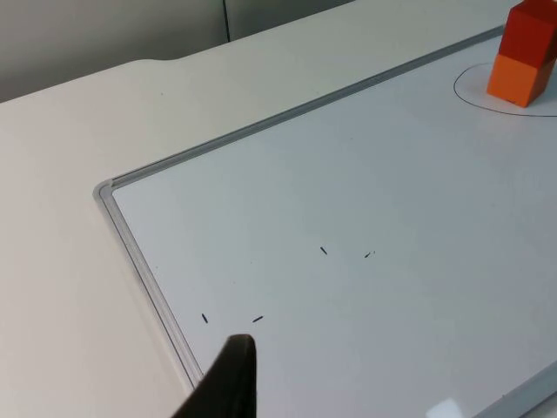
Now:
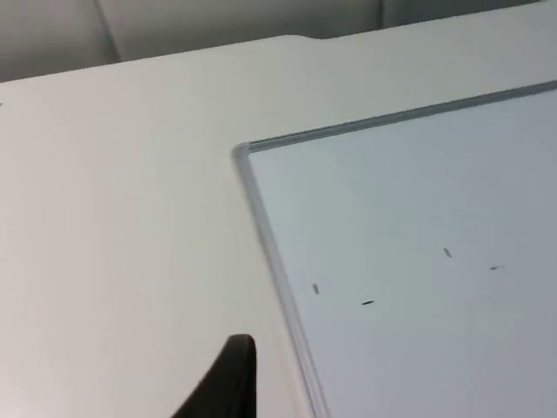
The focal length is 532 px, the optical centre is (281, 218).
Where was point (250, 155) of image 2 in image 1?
[114, 192]
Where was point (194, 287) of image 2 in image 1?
[74, 344]
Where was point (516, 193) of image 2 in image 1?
[374, 182]
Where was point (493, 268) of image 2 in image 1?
[365, 256]
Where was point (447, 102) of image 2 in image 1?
[299, 106]
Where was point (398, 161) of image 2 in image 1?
[263, 171]
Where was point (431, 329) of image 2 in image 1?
[319, 329]
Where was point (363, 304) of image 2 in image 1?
[253, 321]
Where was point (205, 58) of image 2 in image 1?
[49, 98]
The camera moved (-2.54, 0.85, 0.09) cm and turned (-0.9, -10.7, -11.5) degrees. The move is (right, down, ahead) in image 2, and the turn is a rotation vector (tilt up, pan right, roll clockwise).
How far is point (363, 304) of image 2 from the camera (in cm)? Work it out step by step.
Match in image 1: (253, 321)
Lens distortion: small
Without the rotation = (253, 321) rotated by (0.9, 10.7, 11.5) degrees = (333, 315)
Disparity in x = 333 - 363 = -30 px
Pixels from centre = 333 - 281 = 52 px
Depth = (focal length * move right - pixels from centre * move ahead) / disparity = (532 * (-2.54) - 52 * 0.09) / (-30) = (-1351.28 - 4.68) / (-30) = -1355.96 / (-30) = 45.2 cm
